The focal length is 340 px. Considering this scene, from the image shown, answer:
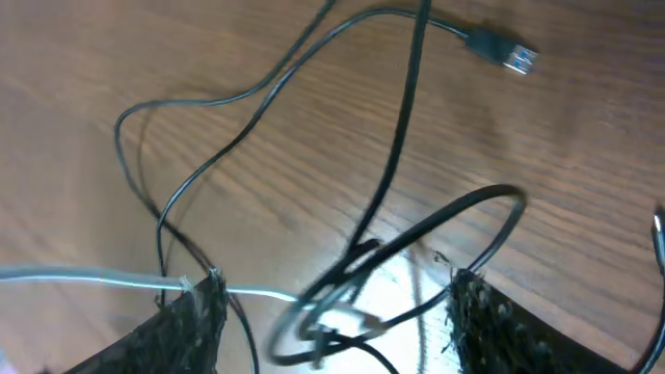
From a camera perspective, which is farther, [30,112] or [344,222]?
[30,112]

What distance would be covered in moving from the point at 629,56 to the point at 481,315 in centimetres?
19.0

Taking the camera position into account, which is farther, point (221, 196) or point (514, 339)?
point (221, 196)

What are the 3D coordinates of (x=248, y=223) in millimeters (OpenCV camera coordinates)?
(-72, 35, 303)

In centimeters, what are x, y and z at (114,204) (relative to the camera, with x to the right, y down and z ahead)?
(-25.3, 2.2, 39.5)

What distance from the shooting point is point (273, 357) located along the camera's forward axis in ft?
0.981

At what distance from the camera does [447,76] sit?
0.723ft

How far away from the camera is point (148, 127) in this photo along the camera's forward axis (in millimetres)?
360

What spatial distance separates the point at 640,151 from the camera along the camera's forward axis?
7.02 inches

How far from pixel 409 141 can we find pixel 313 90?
0.088m

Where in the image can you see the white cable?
(104, 275)

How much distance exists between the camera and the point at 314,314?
0.277m

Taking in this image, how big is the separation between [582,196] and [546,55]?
0.084 metres

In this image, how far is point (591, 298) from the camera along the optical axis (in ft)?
0.628

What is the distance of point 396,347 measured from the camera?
0.246 metres

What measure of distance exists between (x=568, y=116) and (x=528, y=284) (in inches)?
4.02

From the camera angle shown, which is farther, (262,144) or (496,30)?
(262,144)

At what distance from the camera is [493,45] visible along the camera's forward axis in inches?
8.05
